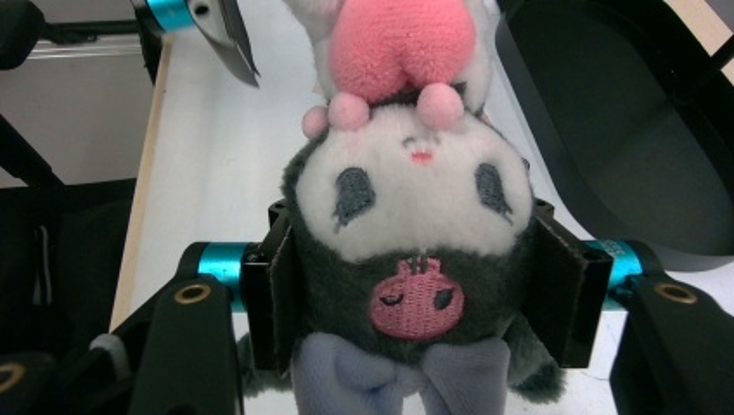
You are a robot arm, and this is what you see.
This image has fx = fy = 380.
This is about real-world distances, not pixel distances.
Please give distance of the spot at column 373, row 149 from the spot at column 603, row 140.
31.0 cm
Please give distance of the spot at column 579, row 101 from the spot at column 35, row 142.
135.7 cm
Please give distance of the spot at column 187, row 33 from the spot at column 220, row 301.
37.9 cm
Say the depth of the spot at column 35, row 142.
106.8 cm
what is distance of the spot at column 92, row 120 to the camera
111.0 cm
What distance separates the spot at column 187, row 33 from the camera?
35.8 cm
